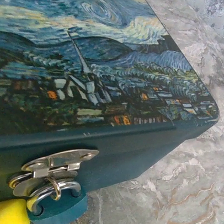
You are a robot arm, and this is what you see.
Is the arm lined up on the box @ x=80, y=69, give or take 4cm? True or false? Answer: false
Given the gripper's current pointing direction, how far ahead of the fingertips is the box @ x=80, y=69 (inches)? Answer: 0.3in
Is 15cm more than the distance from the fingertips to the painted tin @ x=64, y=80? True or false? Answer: true
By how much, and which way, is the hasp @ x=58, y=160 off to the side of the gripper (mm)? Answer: 24mm left
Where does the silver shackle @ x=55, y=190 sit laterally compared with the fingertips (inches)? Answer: 1.2in left
